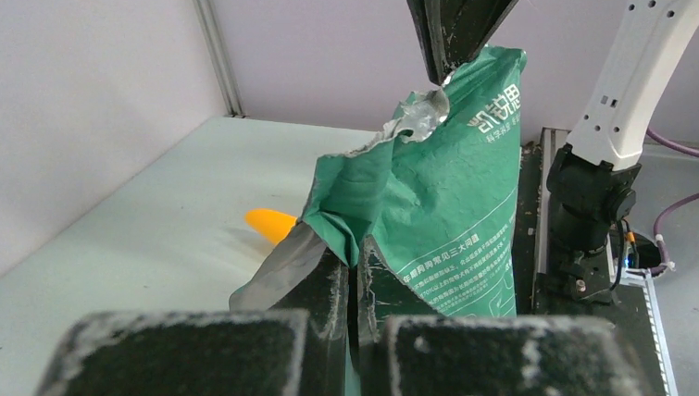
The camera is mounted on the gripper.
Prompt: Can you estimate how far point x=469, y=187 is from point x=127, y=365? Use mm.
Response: Roughly 179 millimetres.

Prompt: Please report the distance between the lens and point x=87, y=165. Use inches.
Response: Around 27.9 inches.

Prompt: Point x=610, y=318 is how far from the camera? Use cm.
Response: Around 43.6 centimetres.

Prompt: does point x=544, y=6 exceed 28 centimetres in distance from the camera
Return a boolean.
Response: true

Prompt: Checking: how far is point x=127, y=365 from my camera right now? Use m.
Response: Looks like 0.032 metres.

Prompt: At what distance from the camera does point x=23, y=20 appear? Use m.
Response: About 0.588 metres from the camera.

